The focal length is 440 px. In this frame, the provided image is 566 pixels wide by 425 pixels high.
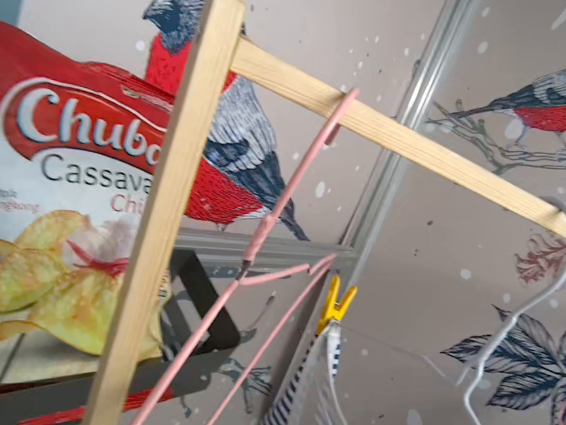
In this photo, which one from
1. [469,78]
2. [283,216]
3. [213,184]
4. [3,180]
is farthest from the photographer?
[469,78]

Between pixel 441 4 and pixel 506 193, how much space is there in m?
0.613

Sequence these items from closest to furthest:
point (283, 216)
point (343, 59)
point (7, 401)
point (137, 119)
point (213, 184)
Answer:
point (7, 401) < point (137, 119) < point (213, 184) < point (343, 59) < point (283, 216)

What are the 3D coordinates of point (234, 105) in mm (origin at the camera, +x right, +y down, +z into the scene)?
(-57, -117, 532)

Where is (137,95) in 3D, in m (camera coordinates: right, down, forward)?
(-0.128, -0.096, 0.401)

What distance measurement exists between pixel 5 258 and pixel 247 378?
59.7 cm

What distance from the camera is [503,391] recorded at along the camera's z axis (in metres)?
0.652

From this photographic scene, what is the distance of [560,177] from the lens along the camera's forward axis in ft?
2.076

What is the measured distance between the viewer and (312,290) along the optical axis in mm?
842

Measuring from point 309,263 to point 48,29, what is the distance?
1.464ft

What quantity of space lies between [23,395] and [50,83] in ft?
0.667

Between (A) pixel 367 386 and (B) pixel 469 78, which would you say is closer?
(B) pixel 469 78

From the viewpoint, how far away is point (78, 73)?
0.361m

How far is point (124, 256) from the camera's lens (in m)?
0.351

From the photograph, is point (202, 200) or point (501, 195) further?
point (202, 200)

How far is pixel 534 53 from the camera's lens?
671 mm

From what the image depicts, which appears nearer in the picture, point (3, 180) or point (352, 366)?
point (3, 180)

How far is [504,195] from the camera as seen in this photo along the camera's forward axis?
8.68 inches

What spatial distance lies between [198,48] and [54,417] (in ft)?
0.936

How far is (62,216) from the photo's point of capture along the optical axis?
334 mm

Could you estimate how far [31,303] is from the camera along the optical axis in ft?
1.035

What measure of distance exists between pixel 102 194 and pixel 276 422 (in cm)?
24.4

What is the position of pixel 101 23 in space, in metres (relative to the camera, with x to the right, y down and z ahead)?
(-0.157, -0.153, 0.399)
